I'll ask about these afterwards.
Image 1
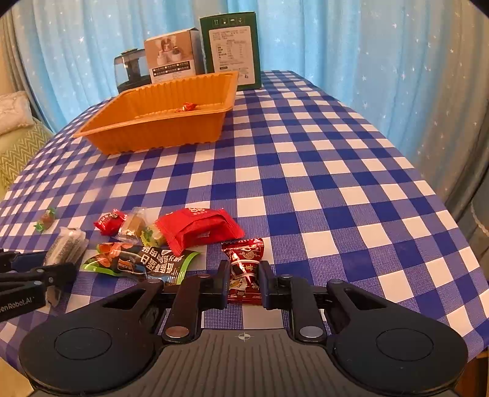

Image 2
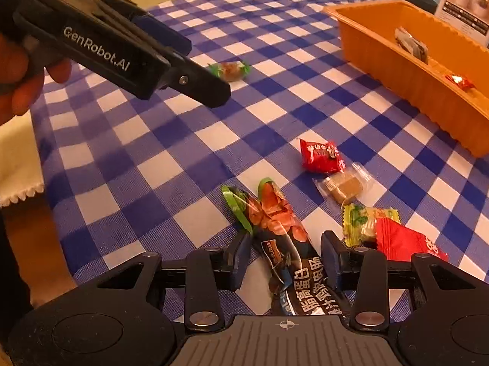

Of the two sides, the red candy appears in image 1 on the left.
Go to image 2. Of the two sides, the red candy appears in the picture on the right.
